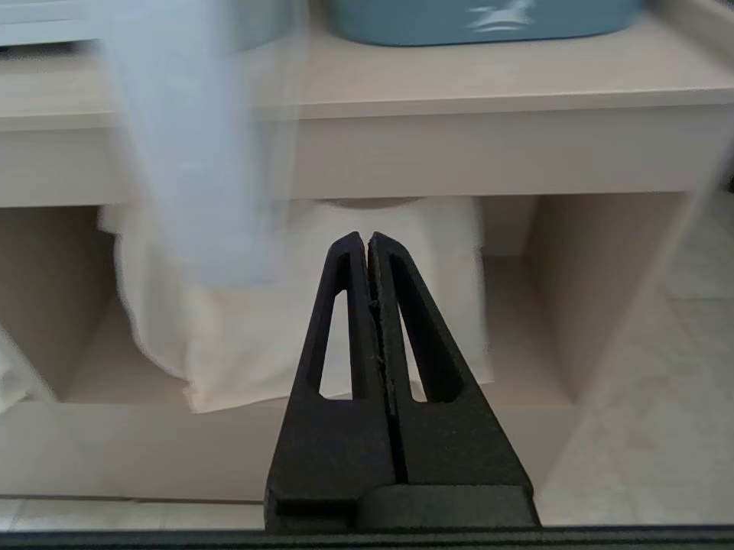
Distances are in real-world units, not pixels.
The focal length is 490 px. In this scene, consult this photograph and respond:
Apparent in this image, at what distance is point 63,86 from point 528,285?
77.7cm

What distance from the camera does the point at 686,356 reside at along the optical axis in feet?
4.387

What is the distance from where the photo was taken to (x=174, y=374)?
0.776m

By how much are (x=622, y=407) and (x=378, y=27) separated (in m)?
1.099

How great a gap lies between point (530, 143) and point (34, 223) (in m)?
0.685

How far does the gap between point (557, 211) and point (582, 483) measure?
64.1 centimetres

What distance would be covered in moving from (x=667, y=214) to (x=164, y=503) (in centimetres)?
103.9

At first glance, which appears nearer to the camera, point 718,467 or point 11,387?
point 11,387

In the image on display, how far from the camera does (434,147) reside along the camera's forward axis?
1.464ft

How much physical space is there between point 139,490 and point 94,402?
1.077ft

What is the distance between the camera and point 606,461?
44.64 inches

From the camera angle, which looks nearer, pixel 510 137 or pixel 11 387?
pixel 510 137

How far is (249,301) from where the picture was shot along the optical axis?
69.9 centimetres

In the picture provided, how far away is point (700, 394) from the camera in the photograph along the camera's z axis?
1.264 meters

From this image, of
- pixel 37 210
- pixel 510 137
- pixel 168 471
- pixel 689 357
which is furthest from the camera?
pixel 689 357

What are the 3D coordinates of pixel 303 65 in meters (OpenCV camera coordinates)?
(-0.062, -0.201, 0.470)

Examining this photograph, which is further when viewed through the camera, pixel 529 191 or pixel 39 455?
pixel 39 455

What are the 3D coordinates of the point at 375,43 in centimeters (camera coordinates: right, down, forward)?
(0.8, -23.4, 50.2)

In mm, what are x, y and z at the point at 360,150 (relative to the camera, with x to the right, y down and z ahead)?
(-7, -112, 446)

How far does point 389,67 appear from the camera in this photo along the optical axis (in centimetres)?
46.2

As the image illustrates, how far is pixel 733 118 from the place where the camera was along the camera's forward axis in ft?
1.441

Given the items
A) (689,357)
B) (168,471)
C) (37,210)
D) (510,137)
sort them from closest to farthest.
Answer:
(510,137), (37,210), (168,471), (689,357)

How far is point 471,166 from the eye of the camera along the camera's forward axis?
0.463 meters
